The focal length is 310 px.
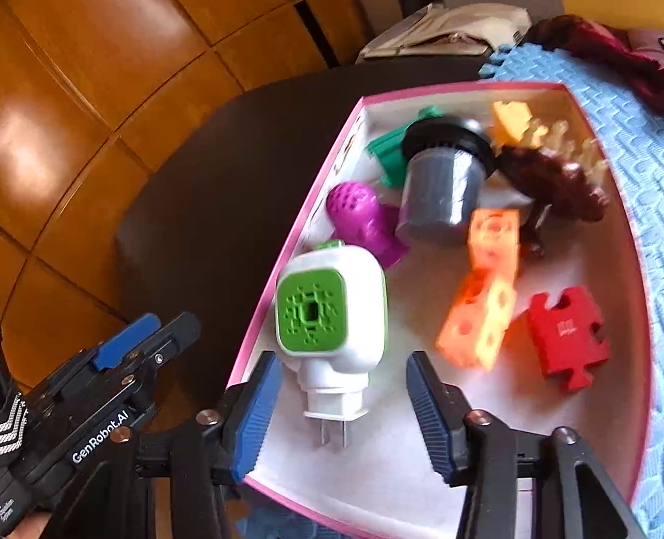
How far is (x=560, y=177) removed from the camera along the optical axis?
10.1 centimetres

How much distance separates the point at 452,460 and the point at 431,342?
0.270 ft

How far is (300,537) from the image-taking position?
0.365 ft

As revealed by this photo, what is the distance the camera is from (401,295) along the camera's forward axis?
16.1cm

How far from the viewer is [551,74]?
213mm

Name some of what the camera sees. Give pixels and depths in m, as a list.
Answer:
- grey cylinder (440, 192): 0.136 m
- pink-rimmed box (300, 227): 0.188 m
- brown dinosaur (560, 182): 0.103 m

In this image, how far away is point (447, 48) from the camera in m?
0.383

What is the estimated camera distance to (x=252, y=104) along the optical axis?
58.5cm

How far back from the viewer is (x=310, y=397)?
132mm

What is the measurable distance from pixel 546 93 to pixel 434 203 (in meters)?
0.163

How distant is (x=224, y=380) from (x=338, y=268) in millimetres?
139

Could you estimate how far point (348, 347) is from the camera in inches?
4.62

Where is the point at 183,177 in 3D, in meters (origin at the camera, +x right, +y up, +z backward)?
(-0.283, 0.176, -0.519)

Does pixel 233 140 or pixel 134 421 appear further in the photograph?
pixel 233 140

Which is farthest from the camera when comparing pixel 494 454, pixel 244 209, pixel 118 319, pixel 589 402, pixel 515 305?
pixel 118 319

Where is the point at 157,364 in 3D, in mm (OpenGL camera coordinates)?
(-89, -48, -134)

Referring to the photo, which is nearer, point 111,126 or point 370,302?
point 370,302

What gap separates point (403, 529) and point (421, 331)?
3.81 inches
